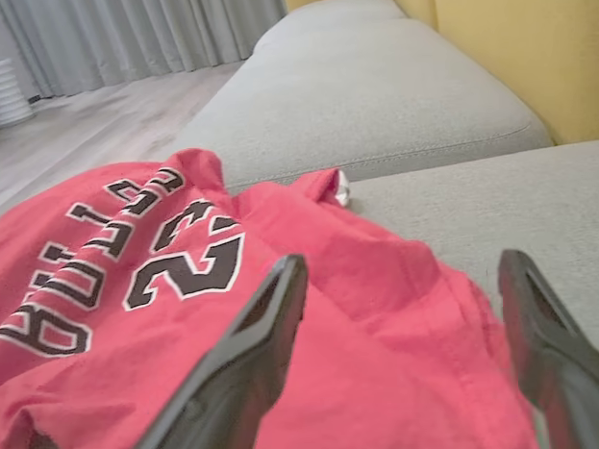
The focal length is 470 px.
In the actual world, the point at x=361, y=40 is how far from the point at x=390, y=234 in mm? Reply in plain English.
It comes to 943 mm.
In the actual world, the point at x=52, y=82 is how far from the point at x=116, y=123 in mm? Reply in plain English.
It comes to 1563 mm.
In the actual world, the point at x=255, y=262 is how far from the point at x=219, y=398 in mm? Reply in plain English.
It comes to 196 mm.
